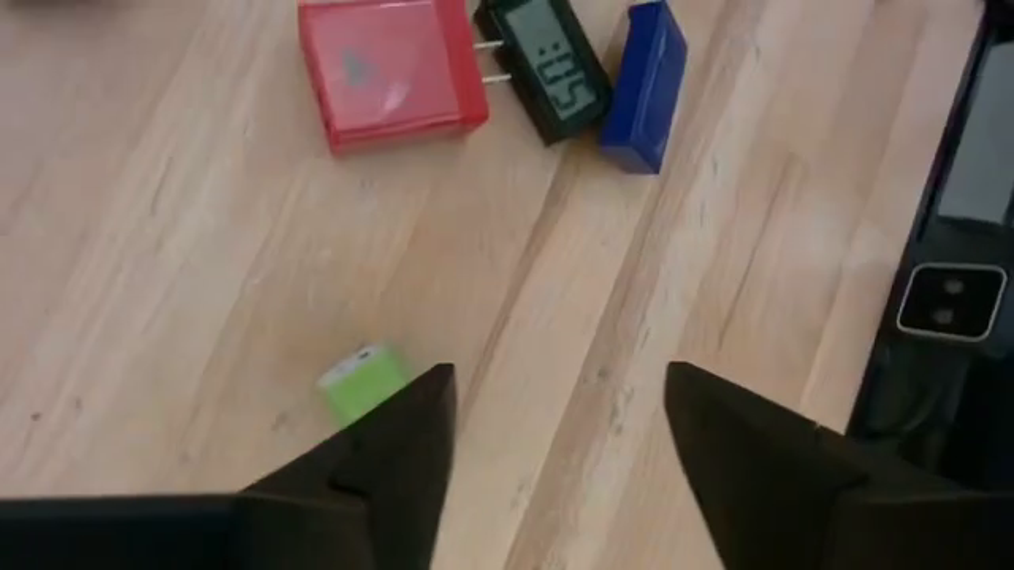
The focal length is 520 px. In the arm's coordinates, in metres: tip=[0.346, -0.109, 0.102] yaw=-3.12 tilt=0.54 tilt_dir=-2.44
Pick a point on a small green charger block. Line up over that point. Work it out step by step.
Small green charger block: at (368, 377)
Spot straight below the gripper: (428, 334)
Gap right in the picture ≈ -0.028 m
Gap up in the picture ≈ -0.011 m
Picture right, in the arm's axes = (cos(yaw), sin(yaw)) = (cos(-3.12), sin(-3.12)) = (-1.000, -0.022)
Picture up, in the arm's axes = (-sin(yaw), cos(yaw)) = (0.022, -1.000)
Move = gap right · picture right + gap up · picture up = -0.028 · (-1.000, -0.022) + (-0.011) · (0.022, -1.000) = (0.028, 0.012) m
Goal = tip + move = (0.346, -0.109) + (0.028, 0.012) = (0.374, -0.097) m
Length of the move = √(0.028² + 0.012²) = 0.030 m
Lined up already (within 0.02 m)? 0.030 ≥ 0.02, so no
